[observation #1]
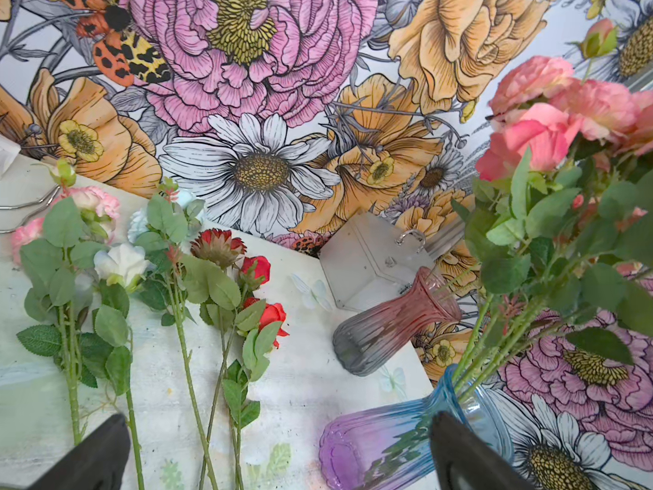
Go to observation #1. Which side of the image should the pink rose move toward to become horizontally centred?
left
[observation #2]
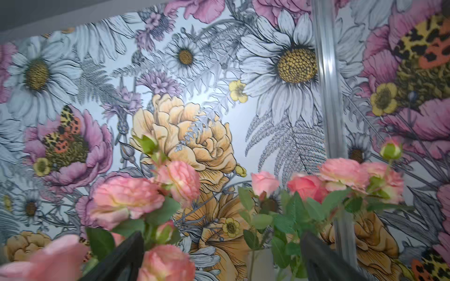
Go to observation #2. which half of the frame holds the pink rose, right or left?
left
